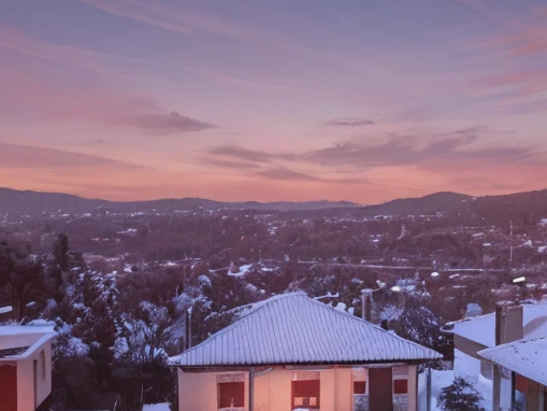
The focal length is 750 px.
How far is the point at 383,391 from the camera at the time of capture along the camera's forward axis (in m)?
21.4

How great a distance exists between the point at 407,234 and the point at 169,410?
148 ft

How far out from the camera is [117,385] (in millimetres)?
31072

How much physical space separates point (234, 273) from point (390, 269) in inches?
514

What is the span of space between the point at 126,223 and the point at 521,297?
3632 cm

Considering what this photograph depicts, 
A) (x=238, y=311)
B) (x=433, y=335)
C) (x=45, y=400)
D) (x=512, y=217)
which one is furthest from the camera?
(x=512, y=217)

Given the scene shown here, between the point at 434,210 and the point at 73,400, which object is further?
the point at 434,210

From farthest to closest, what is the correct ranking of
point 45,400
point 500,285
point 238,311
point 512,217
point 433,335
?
point 512,217 > point 500,285 > point 433,335 > point 238,311 > point 45,400

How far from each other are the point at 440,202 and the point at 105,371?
4349 cm

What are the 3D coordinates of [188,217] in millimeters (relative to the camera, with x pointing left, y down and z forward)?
(7508, 1212, 69842)

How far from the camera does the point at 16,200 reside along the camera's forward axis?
59.0 metres

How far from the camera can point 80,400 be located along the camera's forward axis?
2819 centimetres

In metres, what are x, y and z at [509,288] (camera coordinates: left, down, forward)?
(-15.21, 5.34, 46.66)

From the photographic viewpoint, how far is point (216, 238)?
67031 mm

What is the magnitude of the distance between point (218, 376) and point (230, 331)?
6.89 ft

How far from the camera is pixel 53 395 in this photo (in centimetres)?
2582

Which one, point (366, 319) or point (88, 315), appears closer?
point (366, 319)

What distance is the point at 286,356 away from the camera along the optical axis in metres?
21.3

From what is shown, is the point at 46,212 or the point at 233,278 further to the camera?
the point at 46,212

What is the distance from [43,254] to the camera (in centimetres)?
4372

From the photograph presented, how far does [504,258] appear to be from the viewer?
58.9 metres

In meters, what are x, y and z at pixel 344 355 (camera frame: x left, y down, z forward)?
(-2.03, 4.32, 21.33)

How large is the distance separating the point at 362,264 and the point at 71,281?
26973 millimetres
